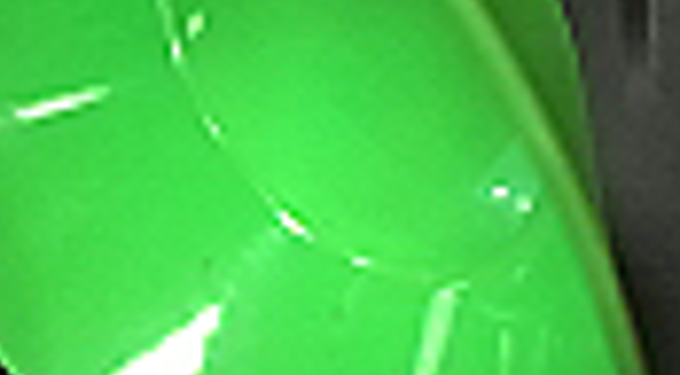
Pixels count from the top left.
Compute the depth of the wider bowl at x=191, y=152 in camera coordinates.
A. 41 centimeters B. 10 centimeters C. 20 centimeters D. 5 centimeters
C
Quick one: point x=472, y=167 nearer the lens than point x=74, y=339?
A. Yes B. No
A
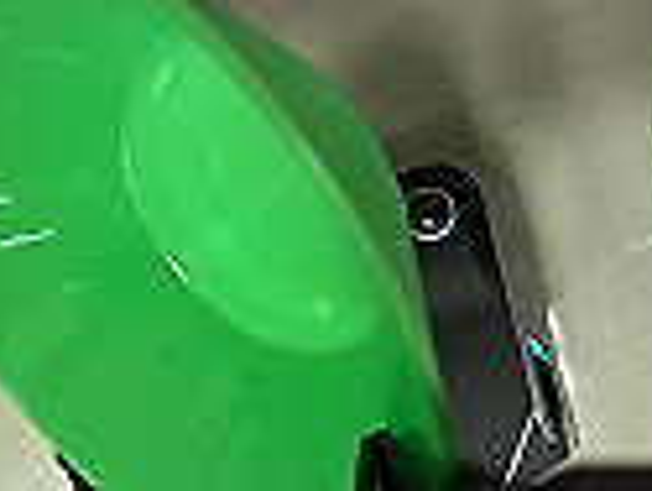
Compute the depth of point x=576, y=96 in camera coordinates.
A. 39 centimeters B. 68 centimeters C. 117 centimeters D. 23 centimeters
B
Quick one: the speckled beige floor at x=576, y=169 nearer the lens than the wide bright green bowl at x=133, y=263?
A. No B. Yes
A
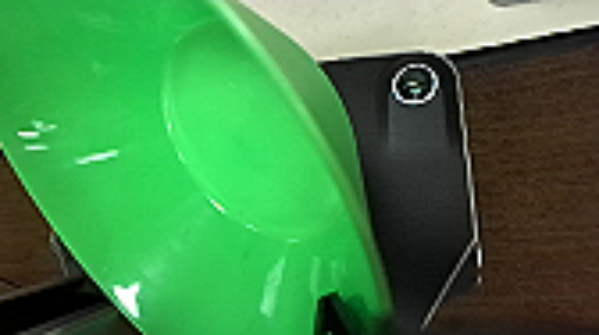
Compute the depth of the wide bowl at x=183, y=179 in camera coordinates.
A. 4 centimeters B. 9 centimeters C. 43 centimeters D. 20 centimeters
D
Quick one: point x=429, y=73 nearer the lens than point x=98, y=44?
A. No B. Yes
A
